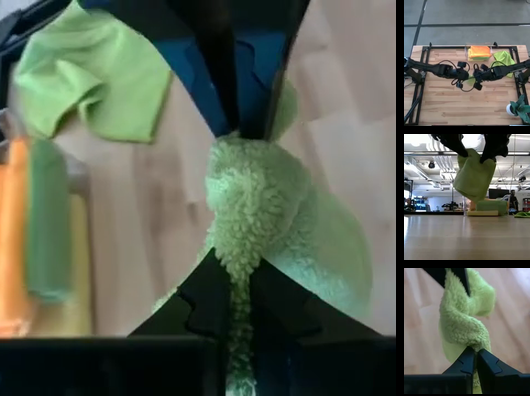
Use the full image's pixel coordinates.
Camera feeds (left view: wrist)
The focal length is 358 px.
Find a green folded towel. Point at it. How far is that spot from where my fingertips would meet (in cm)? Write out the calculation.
Where the fingertips would meet: pixel (233, 263), depth: about 11.0 cm
Green folded towel: pixel (48, 220), depth: about 33.9 cm
Ahead = object depth - fingertip depth = 33.9 - 11.0 = 22.9 cm
Right of the fingertips: about -15.5 cm
Down from the fingertips: about -0.1 cm
Straight-line distance = sqrt(ahead^2 + right^2 + down^2) = sqrt(22.9^2 + (-15.5)^2 + (-0.1)^2) = 27.7 cm
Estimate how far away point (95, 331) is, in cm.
35.7
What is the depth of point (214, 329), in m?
0.06
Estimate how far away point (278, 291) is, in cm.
7.6
